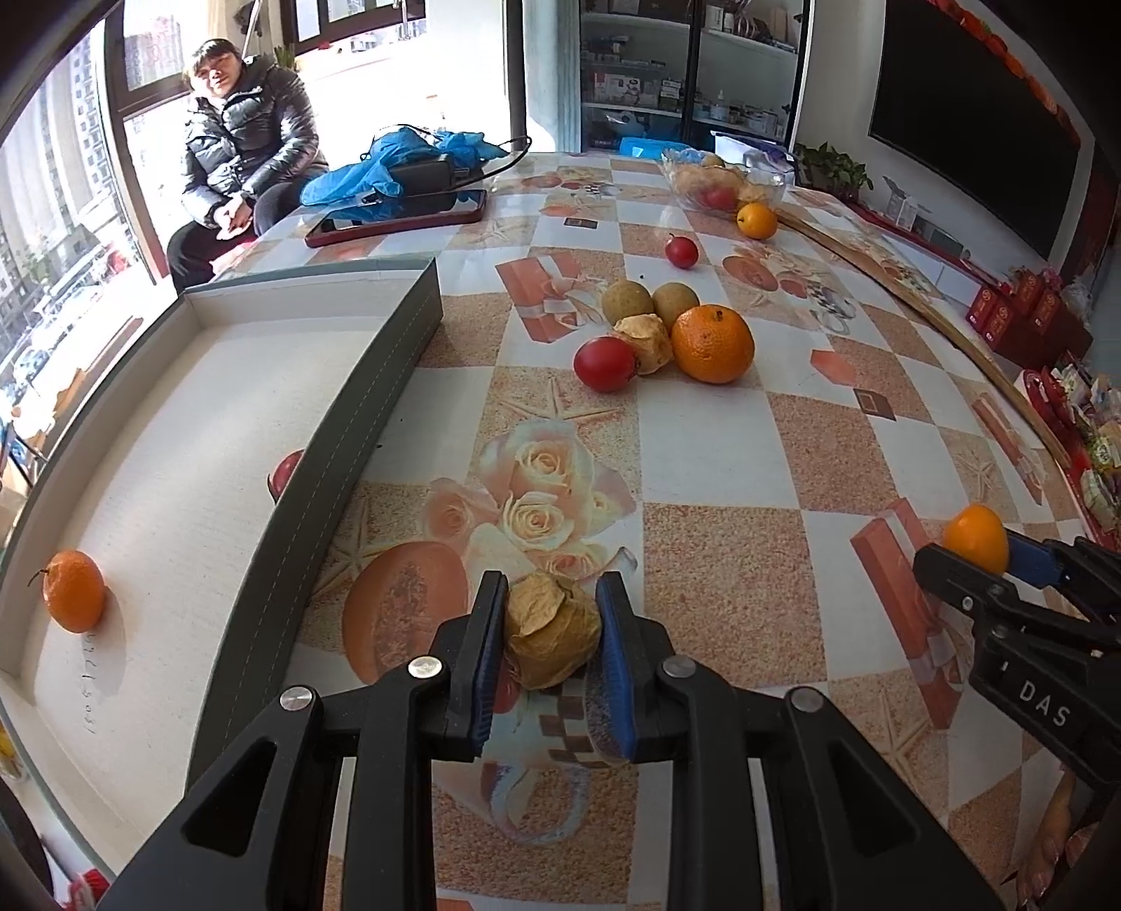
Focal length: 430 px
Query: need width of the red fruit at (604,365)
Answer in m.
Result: 0.024 metres
